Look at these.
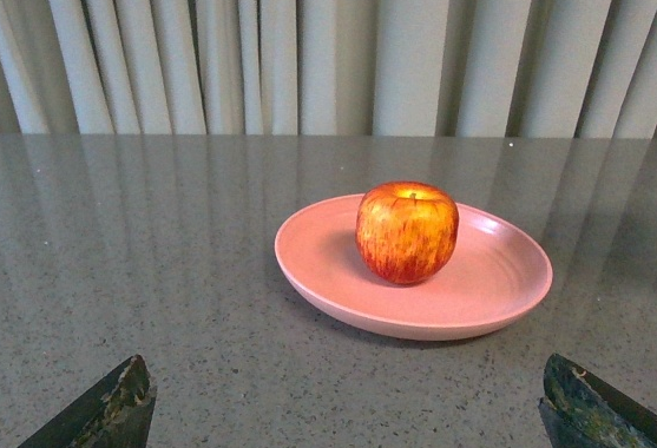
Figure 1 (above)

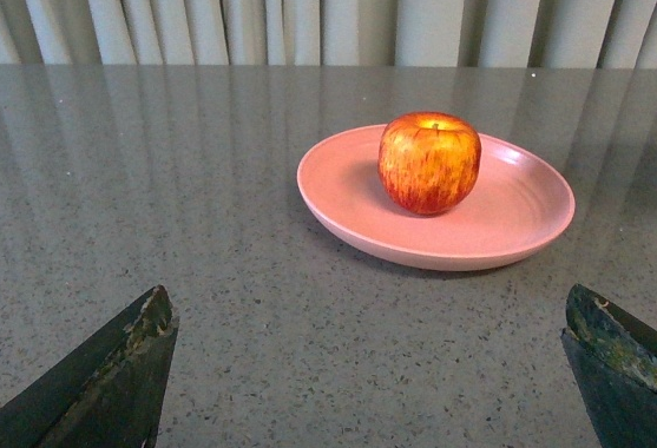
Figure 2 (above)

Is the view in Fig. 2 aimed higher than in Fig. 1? No
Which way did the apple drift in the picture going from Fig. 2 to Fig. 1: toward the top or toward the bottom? Toward the bottom
